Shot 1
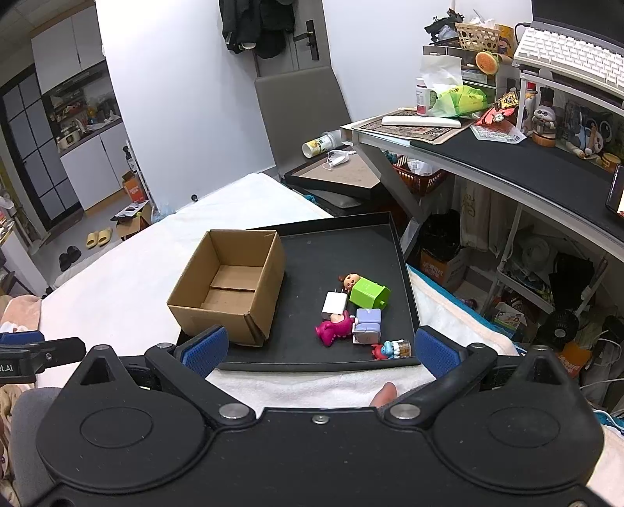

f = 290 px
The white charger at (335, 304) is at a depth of 19.7 inches.
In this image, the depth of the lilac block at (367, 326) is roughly 17.1 inches.
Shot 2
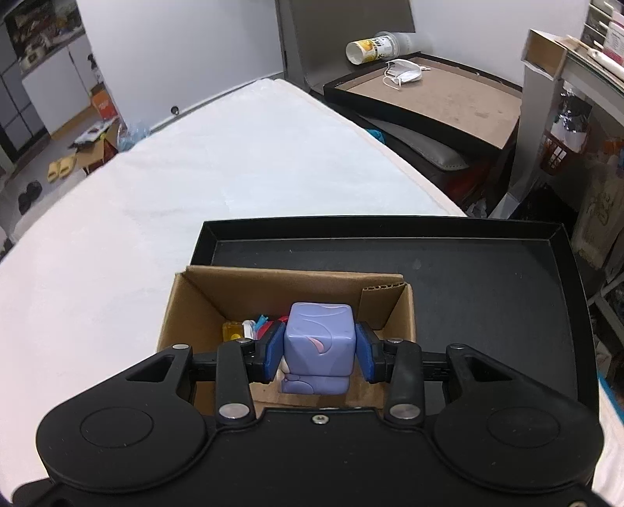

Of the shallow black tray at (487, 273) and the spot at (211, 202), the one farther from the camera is the spot at (211, 202).
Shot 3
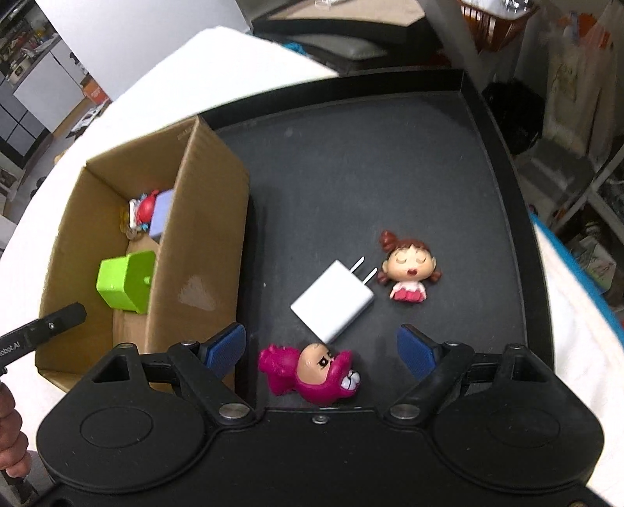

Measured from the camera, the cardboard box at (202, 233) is 6.7 inches away.
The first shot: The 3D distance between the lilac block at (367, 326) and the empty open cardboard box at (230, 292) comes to 11.3 inches.
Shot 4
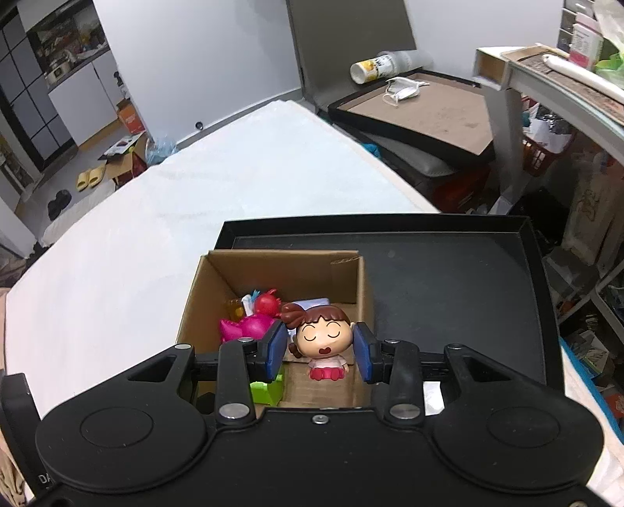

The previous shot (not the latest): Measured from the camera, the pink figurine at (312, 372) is 6.6 inches away.
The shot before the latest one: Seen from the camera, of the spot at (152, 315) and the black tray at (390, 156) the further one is the black tray at (390, 156).
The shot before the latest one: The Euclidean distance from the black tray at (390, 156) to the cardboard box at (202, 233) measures 6.8 inches.
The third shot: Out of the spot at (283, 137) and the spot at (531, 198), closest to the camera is the spot at (283, 137).
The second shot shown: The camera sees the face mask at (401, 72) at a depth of 22.2 inches.
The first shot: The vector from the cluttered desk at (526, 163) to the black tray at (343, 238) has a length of 16.4 inches.
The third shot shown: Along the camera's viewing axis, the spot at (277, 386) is 7.2 inches out.
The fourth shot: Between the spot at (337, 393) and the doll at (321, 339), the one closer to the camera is the doll at (321, 339).
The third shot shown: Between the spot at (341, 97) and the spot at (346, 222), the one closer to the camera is the spot at (346, 222).
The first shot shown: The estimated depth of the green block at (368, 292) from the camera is 18.6 inches.
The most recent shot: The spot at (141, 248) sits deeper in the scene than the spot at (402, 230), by 2.8 inches.
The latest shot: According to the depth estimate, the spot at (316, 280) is 11.2 inches from the camera.
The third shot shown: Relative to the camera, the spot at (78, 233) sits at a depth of 7.9 inches.
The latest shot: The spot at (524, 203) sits 23.3 inches from the camera.
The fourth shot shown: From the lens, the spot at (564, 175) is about 21.4 inches away.
